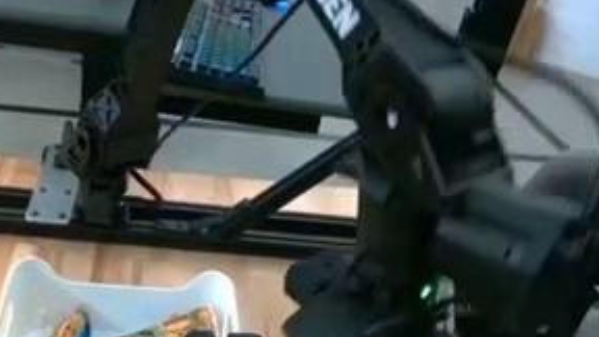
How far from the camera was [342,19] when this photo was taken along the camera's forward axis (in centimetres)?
44.2

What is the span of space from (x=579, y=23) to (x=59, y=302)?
4.120 meters

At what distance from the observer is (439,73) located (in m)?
0.417

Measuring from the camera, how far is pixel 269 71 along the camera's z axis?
1088 millimetres

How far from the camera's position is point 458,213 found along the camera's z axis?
1.366 feet

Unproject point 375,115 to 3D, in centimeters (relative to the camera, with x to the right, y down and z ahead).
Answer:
(4.2, -3.1, 42.7)

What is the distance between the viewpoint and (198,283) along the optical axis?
0.601 m

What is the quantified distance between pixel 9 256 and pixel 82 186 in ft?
0.368

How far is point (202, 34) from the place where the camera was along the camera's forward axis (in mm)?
1138

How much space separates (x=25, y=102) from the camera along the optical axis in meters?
2.923

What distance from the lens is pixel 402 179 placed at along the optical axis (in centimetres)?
42.4

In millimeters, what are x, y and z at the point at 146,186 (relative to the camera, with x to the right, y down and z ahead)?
(-188, 21, 813)

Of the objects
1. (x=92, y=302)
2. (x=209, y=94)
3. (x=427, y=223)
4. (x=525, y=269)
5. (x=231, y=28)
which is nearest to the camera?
(x=525, y=269)

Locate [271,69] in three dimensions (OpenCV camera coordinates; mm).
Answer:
(-49, -153, 1092)

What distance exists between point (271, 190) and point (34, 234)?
271 millimetres

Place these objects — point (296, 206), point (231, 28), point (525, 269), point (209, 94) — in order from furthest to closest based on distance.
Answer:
point (231, 28) → point (209, 94) → point (296, 206) → point (525, 269)

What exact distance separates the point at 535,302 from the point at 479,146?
9.5 cm

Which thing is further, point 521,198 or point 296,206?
point 296,206

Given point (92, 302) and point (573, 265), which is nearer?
point (573, 265)

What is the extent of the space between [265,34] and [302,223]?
1.592ft

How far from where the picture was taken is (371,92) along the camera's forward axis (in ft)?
1.403

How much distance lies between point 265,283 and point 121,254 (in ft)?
0.530

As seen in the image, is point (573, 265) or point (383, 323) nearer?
point (573, 265)
